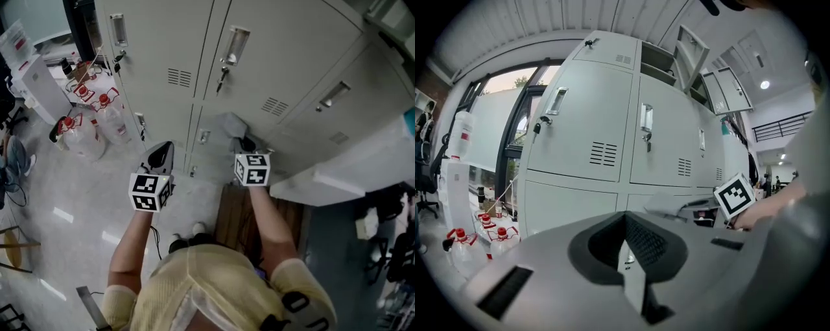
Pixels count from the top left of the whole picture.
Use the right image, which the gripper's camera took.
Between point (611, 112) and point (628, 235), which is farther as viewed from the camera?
point (611, 112)

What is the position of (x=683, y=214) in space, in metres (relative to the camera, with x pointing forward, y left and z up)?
(0.216, -0.159, -0.132)

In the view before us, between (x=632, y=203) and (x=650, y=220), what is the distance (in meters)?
0.19

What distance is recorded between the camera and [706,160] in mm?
371

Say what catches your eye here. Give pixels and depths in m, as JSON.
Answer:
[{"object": "lockers", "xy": [609, 129], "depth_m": 0.274}]

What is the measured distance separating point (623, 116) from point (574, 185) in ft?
0.81

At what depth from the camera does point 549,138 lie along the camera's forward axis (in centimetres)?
23.2

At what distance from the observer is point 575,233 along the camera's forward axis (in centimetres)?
6.2

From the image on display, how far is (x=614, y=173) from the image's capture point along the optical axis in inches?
10.48

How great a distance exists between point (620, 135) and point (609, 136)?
0.114 ft

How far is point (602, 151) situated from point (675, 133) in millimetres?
277

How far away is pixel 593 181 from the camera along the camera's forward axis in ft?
0.82

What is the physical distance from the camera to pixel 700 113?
1.302 feet

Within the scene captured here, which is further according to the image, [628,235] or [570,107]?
[570,107]

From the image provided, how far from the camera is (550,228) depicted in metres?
0.21

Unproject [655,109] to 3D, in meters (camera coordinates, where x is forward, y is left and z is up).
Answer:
(0.321, -0.118, 0.204)

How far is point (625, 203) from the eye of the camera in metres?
0.27

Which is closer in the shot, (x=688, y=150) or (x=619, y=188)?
(x=619, y=188)
